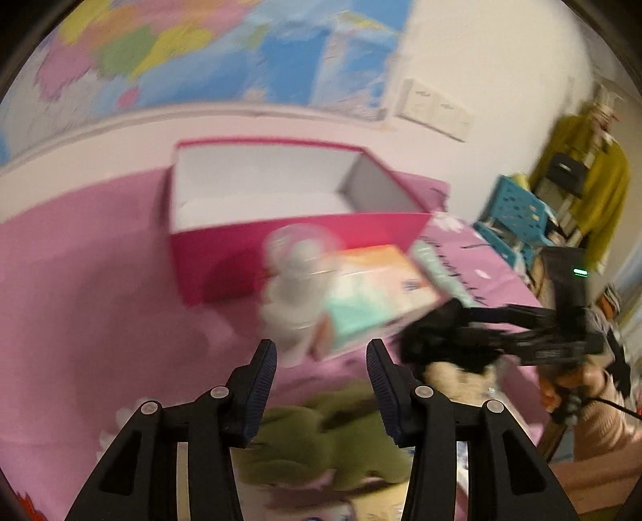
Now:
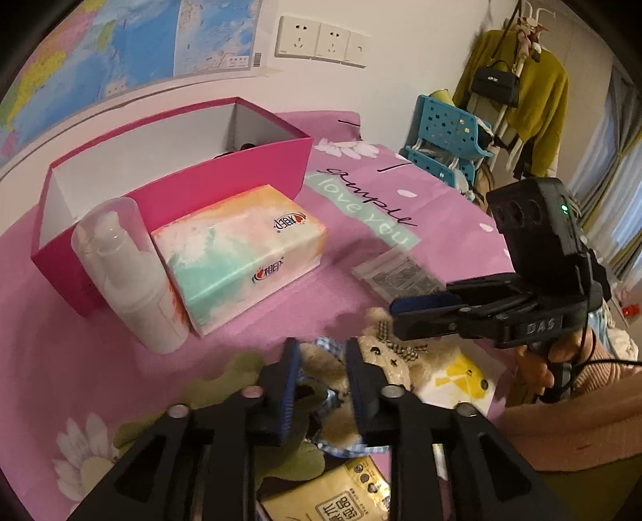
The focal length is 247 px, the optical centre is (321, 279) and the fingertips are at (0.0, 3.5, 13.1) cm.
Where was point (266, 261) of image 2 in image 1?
[397, 315]
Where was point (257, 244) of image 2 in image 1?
[394, 299]
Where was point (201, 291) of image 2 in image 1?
[347, 327]
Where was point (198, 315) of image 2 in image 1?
[337, 345]
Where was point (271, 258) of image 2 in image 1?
[401, 313]
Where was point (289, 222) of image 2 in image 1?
[416, 286]
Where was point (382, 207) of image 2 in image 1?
[464, 283]
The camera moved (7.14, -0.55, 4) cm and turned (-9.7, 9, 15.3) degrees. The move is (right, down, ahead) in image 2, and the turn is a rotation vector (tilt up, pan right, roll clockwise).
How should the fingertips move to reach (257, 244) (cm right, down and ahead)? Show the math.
Match in image 1: (394, 299)
Lens distortion: small
With the camera's turn undone = (394, 299) rotated by (9.7, -9, -15.3) degrees = (351, 243)
Parallax in x = 351 - 257 = 94 px
Pixels from centre = 351 - 321 = 30 px
Depth = (focal length * move right - pixels from centre * move ahead) / parallax = (247 * 7.14 - 30 * 4) / 94 = (1763.58 - 120) / 94 = 1643.58 / 94 = 17.5 cm
Right of the camera ≈ -4.7 cm
Down from the camera ≈ -2.5 cm
Offset = (right, down, depth) - fingertips = (-4.7, -2.5, 17.5) - (0.0, 3.5, 13.1) = (-4.7, -6.0, 4.4) cm
Between the fingers? no
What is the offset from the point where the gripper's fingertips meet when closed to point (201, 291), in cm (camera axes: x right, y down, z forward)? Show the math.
Match in image 1: (347, 327)
Lens distortion: too large to triangulate
Estimated depth ≈ 13.9 cm
Right of the camera ≈ -7.4 cm
Down from the camera ≈ 0.8 cm
Offset = (right, down, depth) - fingertips = (-7.4, 0.8, 13.9) - (0.0, 3.5, 13.1) = (-7.4, -2.7, 0.8) cm
Between the fingers? no
